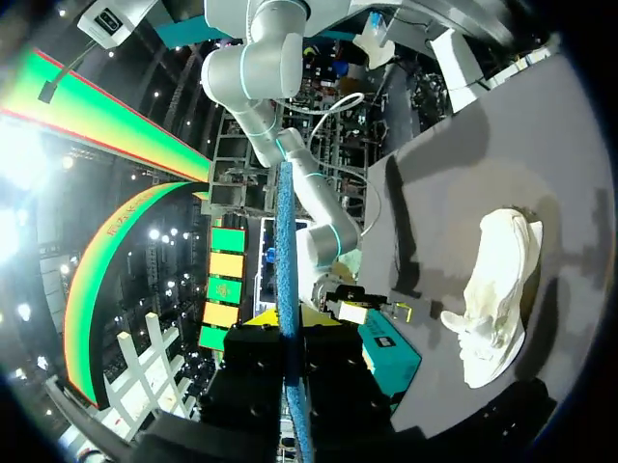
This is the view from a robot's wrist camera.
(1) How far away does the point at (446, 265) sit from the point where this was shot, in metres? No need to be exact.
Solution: Roughly 0.4m.
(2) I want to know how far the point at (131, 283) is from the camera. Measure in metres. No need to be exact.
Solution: It's about 3.9m away.
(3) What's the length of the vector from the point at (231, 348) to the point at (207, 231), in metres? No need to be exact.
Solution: roughly 7.6m
